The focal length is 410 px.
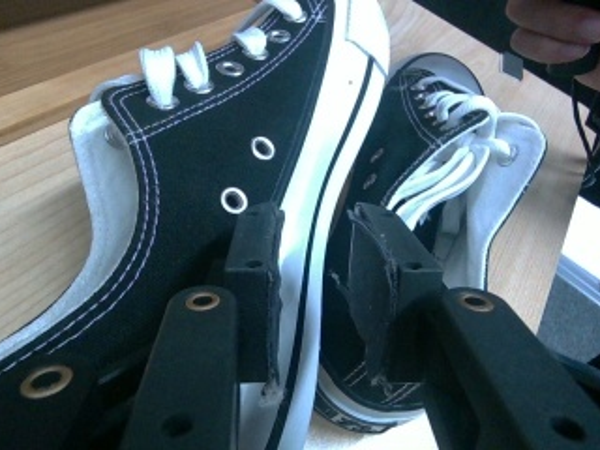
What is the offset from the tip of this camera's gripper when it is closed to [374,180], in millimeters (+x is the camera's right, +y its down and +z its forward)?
(28, -26, 61)

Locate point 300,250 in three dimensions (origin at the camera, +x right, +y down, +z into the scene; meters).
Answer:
(0.000, 0.008, 0.131)

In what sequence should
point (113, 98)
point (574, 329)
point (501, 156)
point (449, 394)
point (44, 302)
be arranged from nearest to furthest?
point (449, 394)
point (113, 98)
point (44, 302)
point (501, 156)
point (574, 329)

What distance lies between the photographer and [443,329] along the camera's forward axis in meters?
0.071

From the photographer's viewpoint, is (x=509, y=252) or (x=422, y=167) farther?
(x=509, y=252)

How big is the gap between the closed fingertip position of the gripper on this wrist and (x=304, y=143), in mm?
46

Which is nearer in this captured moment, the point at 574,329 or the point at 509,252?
the point at 509,252

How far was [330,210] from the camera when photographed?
0.461 ft

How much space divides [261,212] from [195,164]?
3.5 centimetres

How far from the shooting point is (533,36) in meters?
0.225

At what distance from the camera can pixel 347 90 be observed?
0.157 meters

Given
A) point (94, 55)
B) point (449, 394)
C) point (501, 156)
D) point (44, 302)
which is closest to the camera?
point (449, 394)

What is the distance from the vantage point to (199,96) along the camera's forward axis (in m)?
0.133

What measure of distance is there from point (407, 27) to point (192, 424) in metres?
0.433

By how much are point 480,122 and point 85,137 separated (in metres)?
0.147

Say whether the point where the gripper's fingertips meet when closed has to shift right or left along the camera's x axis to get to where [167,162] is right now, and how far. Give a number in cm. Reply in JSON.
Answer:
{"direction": "left", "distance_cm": 4.3}

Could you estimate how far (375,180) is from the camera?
0.175m

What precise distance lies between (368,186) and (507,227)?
135 mm

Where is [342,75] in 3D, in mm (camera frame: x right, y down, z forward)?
(16, -57, 157)

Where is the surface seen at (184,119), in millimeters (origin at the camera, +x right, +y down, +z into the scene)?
(-37, -34, 128)

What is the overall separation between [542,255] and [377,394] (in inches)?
6.91

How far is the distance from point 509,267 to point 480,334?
0.658 feet

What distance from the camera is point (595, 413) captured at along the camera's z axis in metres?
0.052

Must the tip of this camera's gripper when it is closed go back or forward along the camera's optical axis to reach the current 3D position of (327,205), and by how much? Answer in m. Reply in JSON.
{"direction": "forward", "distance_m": 0.026}

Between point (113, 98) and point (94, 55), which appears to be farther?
point (94, 55)

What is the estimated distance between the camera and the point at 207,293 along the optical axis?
7.4cm

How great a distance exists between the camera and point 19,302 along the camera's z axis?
152 mm
